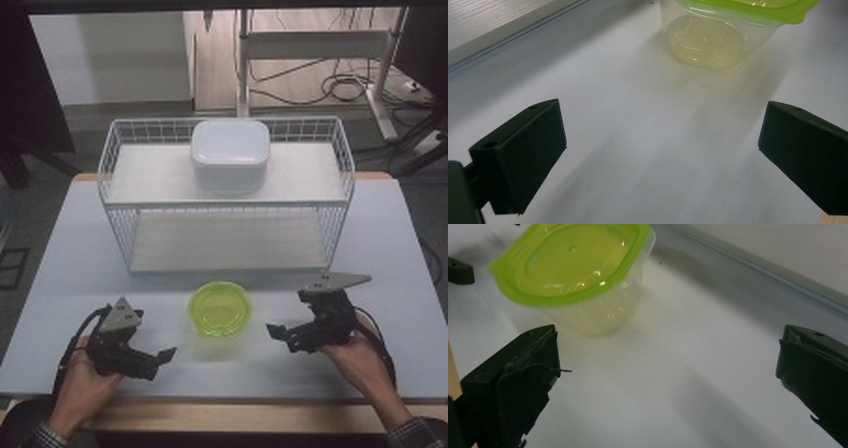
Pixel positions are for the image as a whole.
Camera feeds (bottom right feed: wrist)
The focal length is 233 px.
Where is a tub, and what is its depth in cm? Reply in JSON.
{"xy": [576, 267], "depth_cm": 15.5}
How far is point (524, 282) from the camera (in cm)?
15.2
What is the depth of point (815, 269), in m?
0.17
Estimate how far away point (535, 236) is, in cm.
17.7
